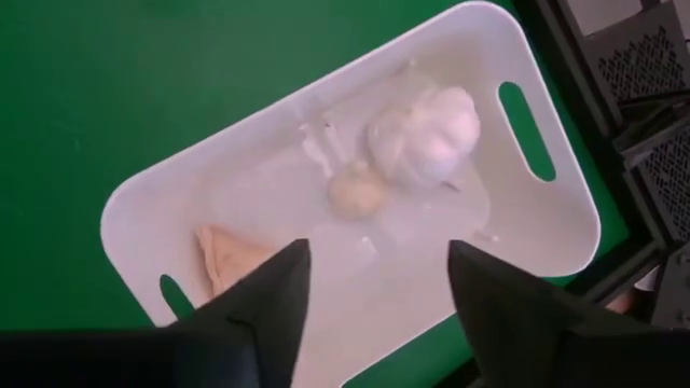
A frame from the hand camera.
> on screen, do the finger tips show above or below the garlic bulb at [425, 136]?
Below
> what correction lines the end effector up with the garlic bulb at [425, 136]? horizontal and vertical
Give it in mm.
Right: 31 millimeters and up: 21 millimeters
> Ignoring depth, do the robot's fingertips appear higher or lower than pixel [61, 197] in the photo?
Lower
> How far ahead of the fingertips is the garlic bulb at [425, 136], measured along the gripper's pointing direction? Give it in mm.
84 millimeters
